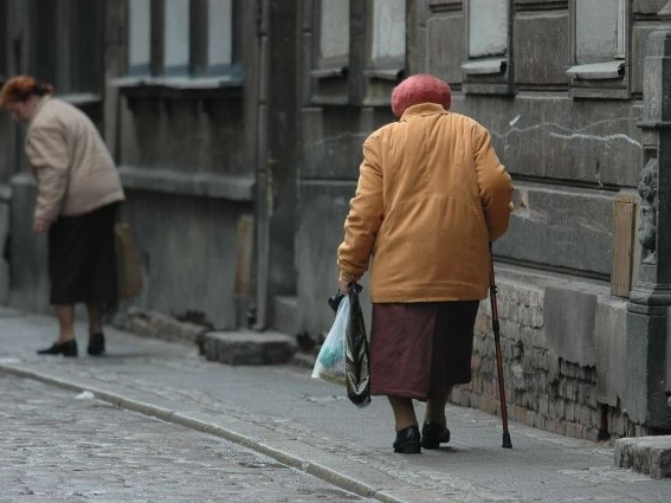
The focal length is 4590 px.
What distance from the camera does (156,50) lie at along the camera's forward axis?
36.6 m

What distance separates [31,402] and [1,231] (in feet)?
62.9

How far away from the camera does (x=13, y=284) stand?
43.6m

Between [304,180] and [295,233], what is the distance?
1.28 m

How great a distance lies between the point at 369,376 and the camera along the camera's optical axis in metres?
20.3

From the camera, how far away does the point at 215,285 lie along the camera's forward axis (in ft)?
111

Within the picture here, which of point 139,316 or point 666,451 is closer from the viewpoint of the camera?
point 666,451

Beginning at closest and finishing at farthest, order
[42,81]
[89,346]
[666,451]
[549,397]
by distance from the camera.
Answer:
1. [666,451]
2. [549,397]
3. [89,346]
4. [42,81]

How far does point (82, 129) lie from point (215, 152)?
255 cm

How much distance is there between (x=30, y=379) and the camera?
28.9 m

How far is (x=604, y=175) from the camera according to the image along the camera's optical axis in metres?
21.3

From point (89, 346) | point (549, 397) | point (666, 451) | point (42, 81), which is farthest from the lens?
point (42, 81)

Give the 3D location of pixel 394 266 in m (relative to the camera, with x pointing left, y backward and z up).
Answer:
(-0.26, -19.96, -0.07)

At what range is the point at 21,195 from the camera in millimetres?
42897

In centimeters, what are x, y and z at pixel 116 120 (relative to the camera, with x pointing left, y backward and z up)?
(183, -3841, 110)

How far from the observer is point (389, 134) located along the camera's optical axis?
792 inches

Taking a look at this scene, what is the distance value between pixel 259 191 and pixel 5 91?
1899 millimetres

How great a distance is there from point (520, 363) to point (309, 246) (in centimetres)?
690

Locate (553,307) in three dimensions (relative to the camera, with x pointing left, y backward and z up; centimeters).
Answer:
(-106, -2227, -27)

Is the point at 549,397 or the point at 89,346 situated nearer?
the point at 549,397

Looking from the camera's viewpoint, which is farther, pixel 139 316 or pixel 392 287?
pixel 139 316

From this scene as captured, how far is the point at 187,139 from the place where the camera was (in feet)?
116

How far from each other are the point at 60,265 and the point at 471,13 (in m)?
7.73
